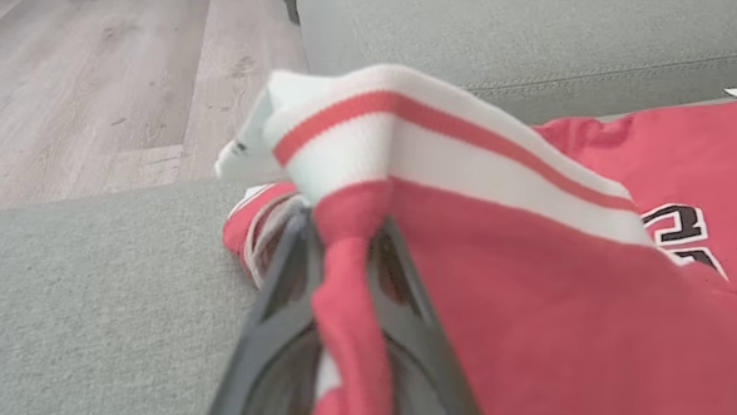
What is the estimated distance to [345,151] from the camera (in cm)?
9.7

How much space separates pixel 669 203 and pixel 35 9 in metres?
2.27

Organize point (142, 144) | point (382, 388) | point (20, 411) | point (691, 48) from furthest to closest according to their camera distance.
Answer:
1. point (142, 144)
2. point (691, 48)
3. point (20, 411)
4. point (382, 388)

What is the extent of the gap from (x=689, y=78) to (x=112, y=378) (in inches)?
19.91

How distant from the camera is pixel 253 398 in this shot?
0.07 meters

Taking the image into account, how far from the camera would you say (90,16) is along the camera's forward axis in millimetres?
1895

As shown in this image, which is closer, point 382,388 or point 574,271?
point 382,388

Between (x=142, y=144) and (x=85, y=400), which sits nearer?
(x=85, y=400)

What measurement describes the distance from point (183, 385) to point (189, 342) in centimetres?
1.9

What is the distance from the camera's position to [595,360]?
4.85 inches

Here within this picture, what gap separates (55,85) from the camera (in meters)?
1.42

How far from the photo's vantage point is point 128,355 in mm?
218

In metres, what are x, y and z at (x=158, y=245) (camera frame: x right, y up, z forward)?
(-0.097, -0.017, 0.280)

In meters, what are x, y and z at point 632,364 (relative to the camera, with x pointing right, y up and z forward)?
(0.053, -0.032, 0.127)

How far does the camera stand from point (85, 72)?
149.4cm

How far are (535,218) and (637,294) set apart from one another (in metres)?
0.03

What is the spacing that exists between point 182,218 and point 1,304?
8.7 cm

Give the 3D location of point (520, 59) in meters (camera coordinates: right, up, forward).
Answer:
(0.128, 0.126, 0.520)

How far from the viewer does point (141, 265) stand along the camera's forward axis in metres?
0.27

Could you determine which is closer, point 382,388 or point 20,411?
point 382,388

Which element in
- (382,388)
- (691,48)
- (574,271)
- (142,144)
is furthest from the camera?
(142,144)

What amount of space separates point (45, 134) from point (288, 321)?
1.32 meters

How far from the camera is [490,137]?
12.1 centimetres
